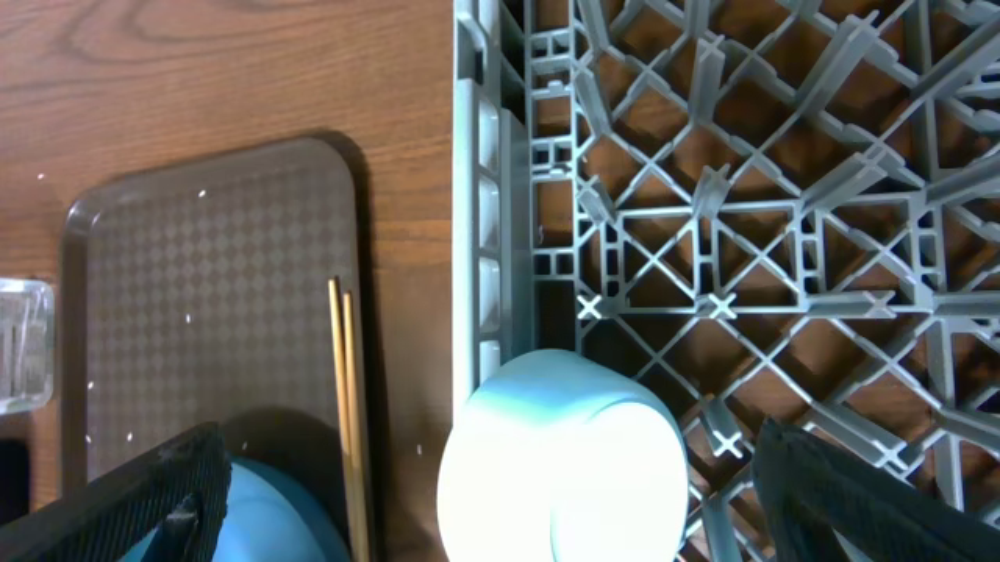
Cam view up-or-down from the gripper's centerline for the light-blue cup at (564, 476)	down
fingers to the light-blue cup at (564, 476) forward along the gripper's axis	6.8 centimetres
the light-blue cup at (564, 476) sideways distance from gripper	2.5 centimetres right
